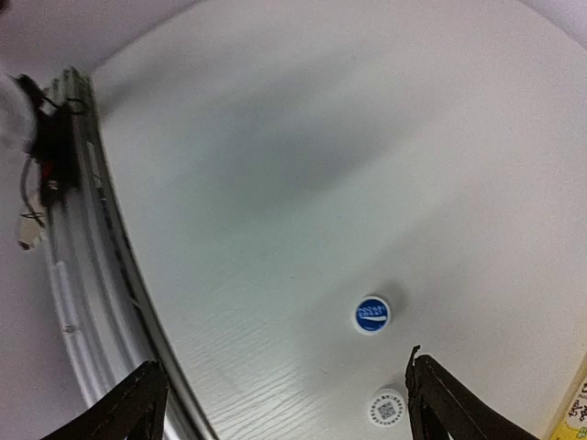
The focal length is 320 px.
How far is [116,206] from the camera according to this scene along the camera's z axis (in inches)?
12.97

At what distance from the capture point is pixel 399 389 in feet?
0.690

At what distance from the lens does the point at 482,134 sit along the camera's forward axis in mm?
275

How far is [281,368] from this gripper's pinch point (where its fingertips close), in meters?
0.156

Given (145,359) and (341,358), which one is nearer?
(341,358)

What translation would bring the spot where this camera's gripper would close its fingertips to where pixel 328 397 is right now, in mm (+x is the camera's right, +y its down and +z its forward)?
(33, 86, 125)

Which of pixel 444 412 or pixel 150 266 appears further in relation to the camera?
pixel 150 266

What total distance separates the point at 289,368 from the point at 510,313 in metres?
0.190

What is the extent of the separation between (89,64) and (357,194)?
1.816ft

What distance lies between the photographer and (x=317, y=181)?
290 millimetres

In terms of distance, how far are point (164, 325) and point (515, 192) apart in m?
0.355

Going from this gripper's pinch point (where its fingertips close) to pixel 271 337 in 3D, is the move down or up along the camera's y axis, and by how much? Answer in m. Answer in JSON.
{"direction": "down", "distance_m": 0.043}

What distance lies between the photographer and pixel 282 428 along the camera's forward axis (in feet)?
0.706

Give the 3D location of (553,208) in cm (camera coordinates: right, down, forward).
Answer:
(25.9, -1.2, 23.1)

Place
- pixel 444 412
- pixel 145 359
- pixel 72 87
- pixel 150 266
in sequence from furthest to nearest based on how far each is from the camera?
1. pixel 72 87
2. pixel 150 266
3. pixel 145 359
4. pixel 444 412

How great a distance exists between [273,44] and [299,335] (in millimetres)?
359

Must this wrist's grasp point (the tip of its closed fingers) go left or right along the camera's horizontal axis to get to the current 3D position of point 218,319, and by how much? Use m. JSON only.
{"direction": "left", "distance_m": 0.058}

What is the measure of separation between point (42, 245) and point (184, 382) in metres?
0.264

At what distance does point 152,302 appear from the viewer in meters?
0.277

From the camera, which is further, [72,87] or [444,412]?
[72,87]

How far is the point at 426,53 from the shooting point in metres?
0.328

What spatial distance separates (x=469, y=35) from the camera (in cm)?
33.2

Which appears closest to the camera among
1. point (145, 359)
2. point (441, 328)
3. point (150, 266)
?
point (441, 328)

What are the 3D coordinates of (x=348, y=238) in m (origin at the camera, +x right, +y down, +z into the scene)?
(0.052, 0.015, 0.264)

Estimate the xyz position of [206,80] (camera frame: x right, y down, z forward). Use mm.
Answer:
(-105, -184, 378)

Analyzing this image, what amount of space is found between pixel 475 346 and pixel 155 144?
1.291 ft

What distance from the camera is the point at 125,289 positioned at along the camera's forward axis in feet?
0.928
